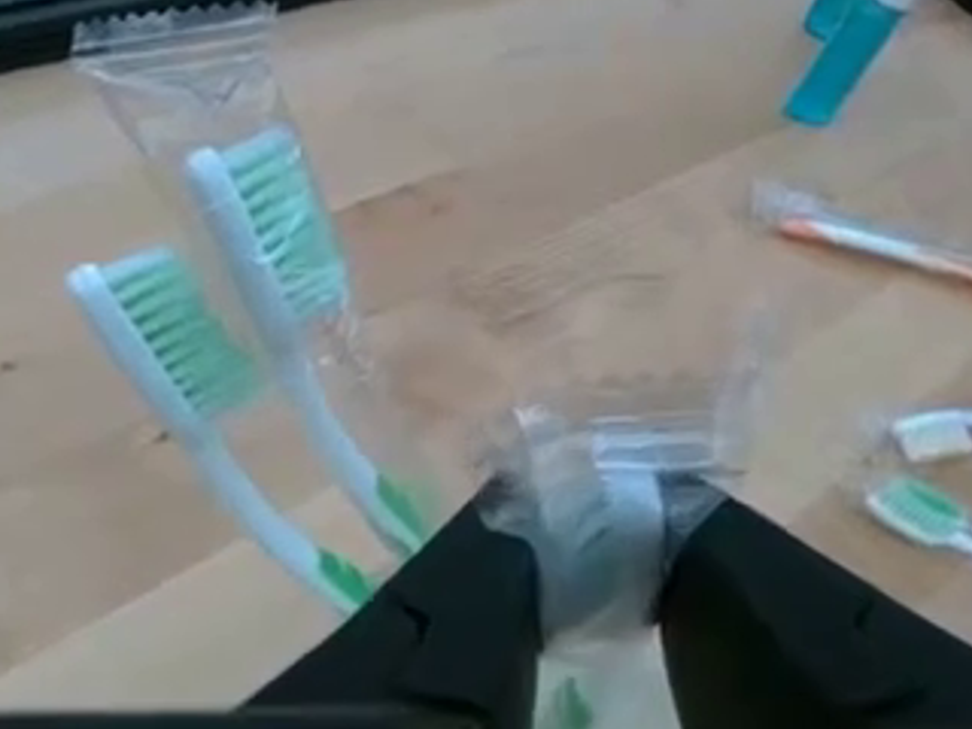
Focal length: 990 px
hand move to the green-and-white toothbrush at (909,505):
13.5 cm to the right, then 12.4 cm down, then 21.4 cm forward
